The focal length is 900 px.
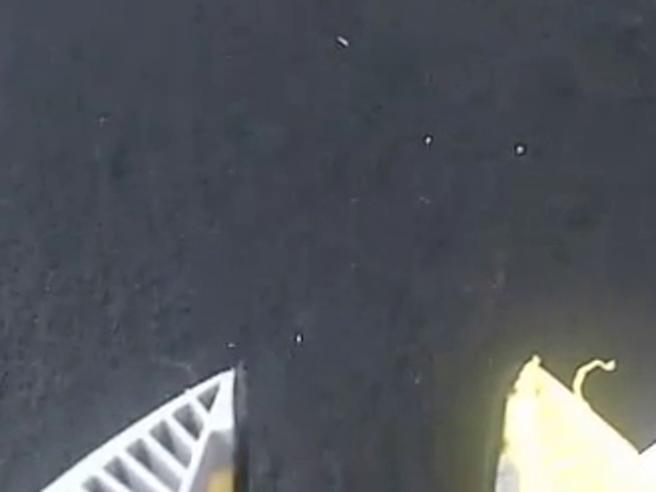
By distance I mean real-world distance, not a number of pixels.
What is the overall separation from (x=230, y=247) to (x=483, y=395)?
0.244 ft

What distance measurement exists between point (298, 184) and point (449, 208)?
0.04m

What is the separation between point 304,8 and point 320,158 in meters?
0.06

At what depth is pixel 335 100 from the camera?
25.8cm

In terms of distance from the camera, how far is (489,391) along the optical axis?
0.673 feet

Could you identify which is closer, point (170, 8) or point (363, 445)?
point (363, 445)

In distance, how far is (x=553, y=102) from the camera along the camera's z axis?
25.1cm

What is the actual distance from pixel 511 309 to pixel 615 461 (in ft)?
0.39

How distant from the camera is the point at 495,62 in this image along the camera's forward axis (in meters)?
0.26

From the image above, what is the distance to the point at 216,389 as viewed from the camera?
11.5 centimetres

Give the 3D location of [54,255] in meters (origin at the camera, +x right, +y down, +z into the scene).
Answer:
(-0.071, 0.003, 0.235)

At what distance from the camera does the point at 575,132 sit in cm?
24.4

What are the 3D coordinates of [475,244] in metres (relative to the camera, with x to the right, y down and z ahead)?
(0.037, 0.000, 0.228)

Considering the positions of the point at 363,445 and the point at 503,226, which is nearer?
the point at 363,445

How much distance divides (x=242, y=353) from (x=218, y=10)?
0.12 meters

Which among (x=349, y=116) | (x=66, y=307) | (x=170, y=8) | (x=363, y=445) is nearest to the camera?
(x=363, y=445)

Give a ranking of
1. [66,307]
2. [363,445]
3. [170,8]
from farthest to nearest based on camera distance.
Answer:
1. [170,8]
2. [66,307]
3. [363,445]

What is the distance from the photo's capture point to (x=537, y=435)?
10.5cm

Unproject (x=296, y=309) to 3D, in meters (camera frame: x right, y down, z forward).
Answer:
(-0.008, 0.016, 0.221)

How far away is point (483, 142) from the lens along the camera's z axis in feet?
0.80

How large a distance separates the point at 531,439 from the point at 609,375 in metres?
0.11

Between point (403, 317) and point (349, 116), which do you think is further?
point (349, 116)

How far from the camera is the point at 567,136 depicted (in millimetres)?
244
